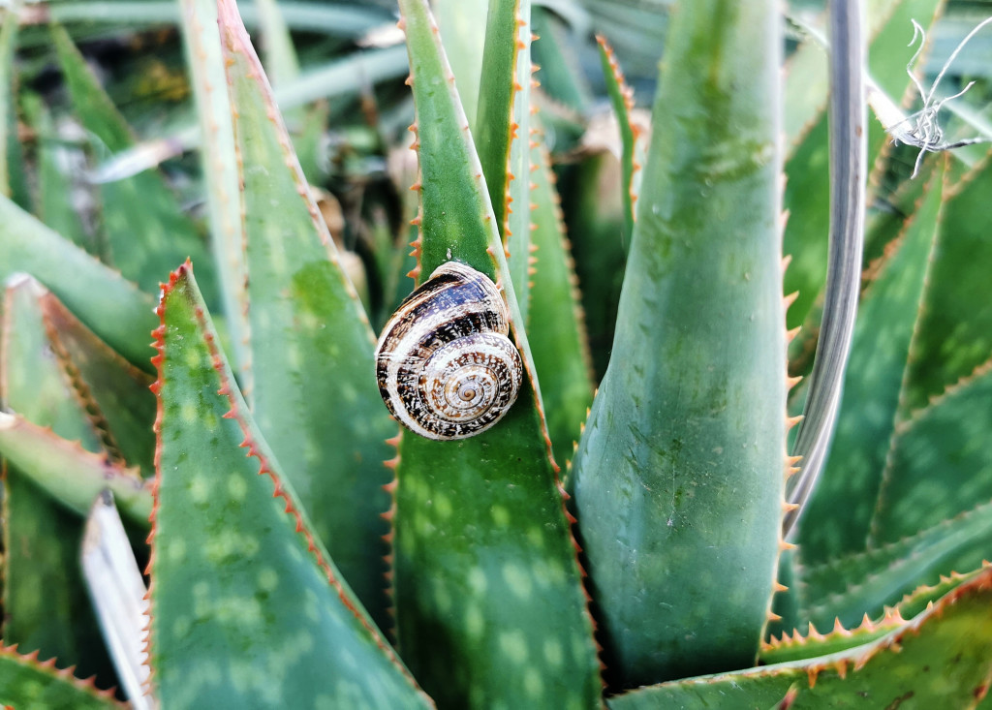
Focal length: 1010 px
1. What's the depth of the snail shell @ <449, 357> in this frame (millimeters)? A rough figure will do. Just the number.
177
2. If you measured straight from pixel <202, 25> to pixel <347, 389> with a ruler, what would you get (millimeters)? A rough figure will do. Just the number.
83
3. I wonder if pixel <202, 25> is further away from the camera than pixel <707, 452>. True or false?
True
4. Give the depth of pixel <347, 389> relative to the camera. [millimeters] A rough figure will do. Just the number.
189
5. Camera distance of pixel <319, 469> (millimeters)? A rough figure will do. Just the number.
189
